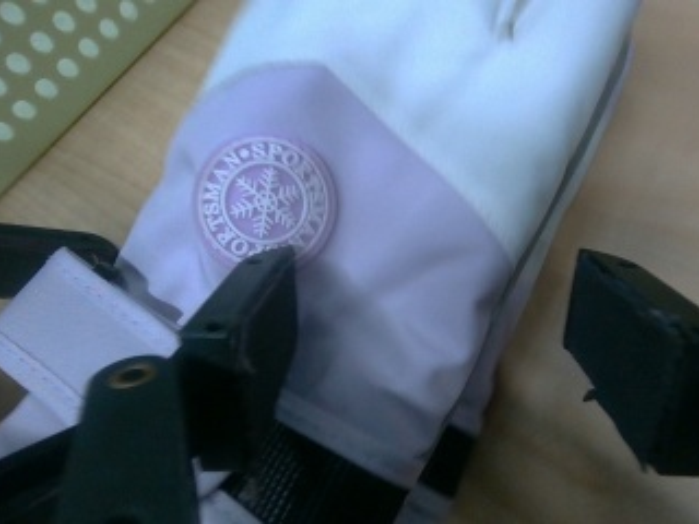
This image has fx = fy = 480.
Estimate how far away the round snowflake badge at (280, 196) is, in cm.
10.1
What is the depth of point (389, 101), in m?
0.106
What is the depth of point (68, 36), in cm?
23.3
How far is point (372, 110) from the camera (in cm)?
10.5
